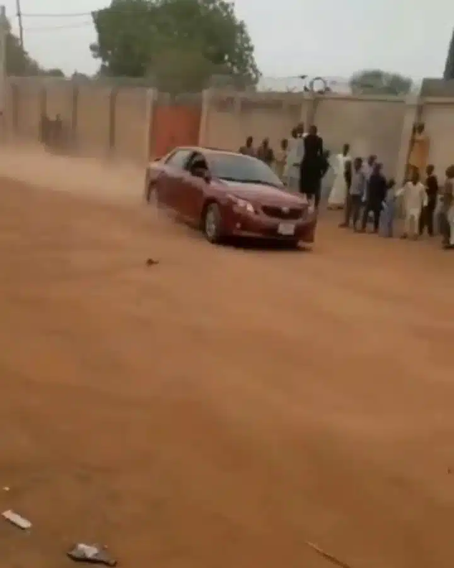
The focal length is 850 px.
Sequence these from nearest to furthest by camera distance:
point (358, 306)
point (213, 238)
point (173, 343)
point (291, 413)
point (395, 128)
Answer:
point (291, 413)
point (173, 343)
point (358, 306)
point (213, 238)
point (395, 128)

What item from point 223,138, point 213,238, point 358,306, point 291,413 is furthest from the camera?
point 223,138

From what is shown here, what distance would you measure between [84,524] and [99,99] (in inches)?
1247

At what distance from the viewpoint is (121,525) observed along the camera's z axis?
13.5 feet

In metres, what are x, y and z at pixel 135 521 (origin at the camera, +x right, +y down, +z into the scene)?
(-0.44, 1.15, 4.15)

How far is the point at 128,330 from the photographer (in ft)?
25.0

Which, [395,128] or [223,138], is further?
[223,138]

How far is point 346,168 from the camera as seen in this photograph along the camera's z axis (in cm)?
1797

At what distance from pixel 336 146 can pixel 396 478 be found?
1680cm

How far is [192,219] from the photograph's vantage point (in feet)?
46.0

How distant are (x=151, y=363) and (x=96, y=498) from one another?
235cm

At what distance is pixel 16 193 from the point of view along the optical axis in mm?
19453

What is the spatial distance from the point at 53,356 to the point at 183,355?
1043mm

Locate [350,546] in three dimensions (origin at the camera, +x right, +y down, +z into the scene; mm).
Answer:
(591, 1258, 4090)

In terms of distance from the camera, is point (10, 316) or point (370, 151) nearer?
point (10, 316)

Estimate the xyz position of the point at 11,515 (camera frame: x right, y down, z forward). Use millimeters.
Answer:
(-1043, 1116, 4121)

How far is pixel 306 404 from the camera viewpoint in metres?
5.96

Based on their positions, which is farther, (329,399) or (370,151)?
(370,151)

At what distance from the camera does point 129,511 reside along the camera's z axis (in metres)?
4.24

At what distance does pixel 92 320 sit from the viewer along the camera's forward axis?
7.91 m

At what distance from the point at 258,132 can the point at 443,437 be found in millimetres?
18757

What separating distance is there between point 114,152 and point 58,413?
28519 mm

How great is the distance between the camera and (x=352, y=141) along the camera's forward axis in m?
20.5
